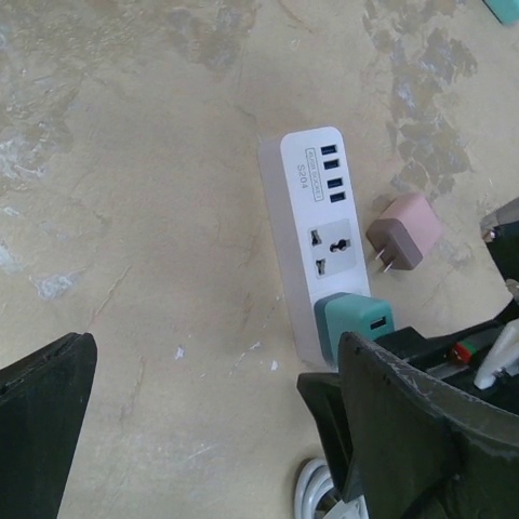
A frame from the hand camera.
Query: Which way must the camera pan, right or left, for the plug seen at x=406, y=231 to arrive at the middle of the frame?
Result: Right.
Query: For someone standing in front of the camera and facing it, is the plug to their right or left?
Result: Left.
